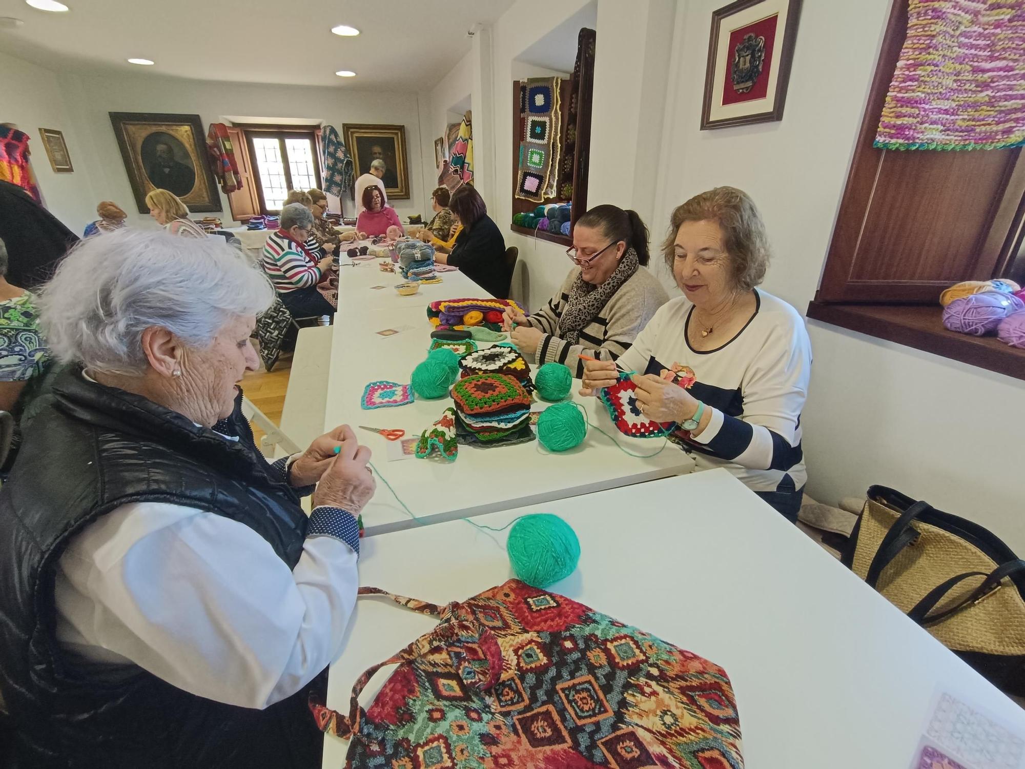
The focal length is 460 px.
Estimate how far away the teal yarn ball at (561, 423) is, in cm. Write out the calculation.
Opposite edges: (562, 402), (562, 452)
True span ≈ 12.5 cm
Span in the image = 452 − 402 = 50 px
Distance from the camera = focal length × true span ÷ span in the image = 460 × 12.5 ÷ 50 = 115.0 cm
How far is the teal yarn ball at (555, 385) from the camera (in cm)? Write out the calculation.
Opposite edges: (553, 362), (553, 403)
True span ≈ 12.5 cm
Span in the image = 403 − 362 = 41 px
Distance from the camera = focal length × true span ÷ span in the image = 460 × 12.5 ÷ 41 = 140.2 cm
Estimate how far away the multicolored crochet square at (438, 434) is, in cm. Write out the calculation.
Opposite edges: (450, 407), (450, 461)
True span ≈ 13.6 cm
Span in the image = 461 − 407 = 54 px
Distance from the camera = focal length × true span ÷ span in the image = 460 × 13.6 ÷ 54 = 115.9 cm
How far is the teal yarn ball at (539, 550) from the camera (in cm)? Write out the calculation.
Opposite edges: (543, 513), (543, 588)
True span ≈ 12.5 cm
Span in the image = 588 − 513 = 75 px
Distance from the camera = focal length × true span ÷ span in the image = 460 × 12.5 ÷ 75 = 76.7 cm
